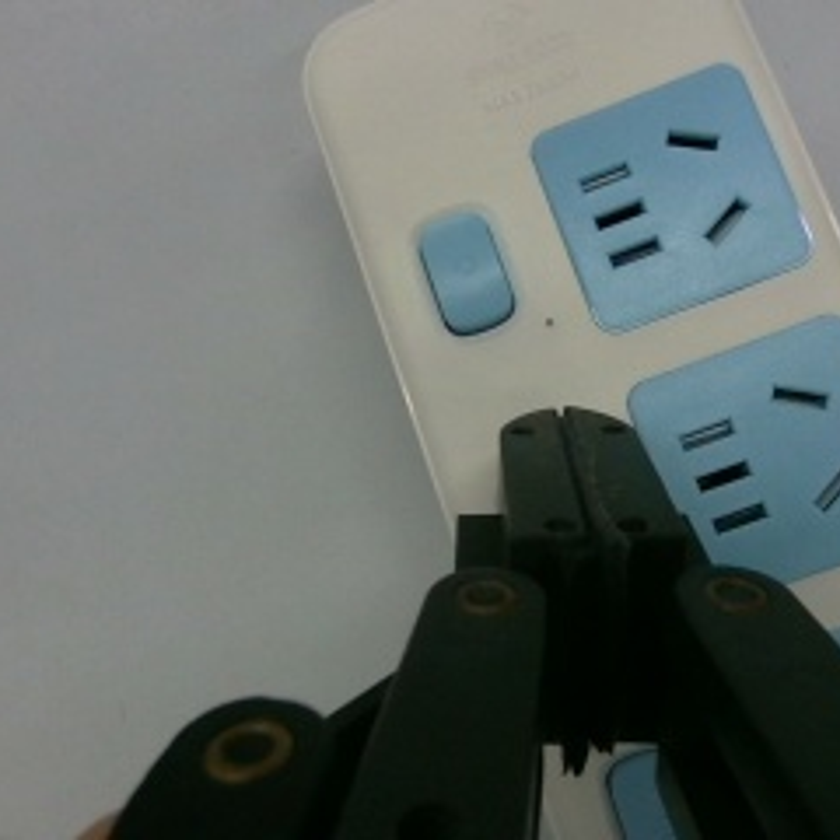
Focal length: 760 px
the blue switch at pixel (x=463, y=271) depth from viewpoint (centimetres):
11.6
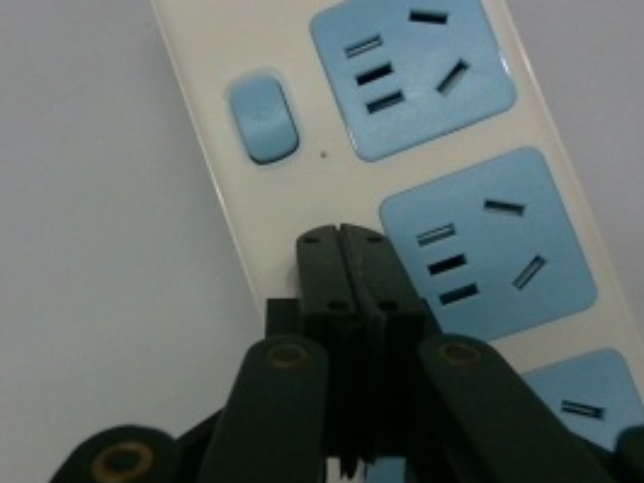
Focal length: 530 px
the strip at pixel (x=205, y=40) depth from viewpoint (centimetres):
11.6
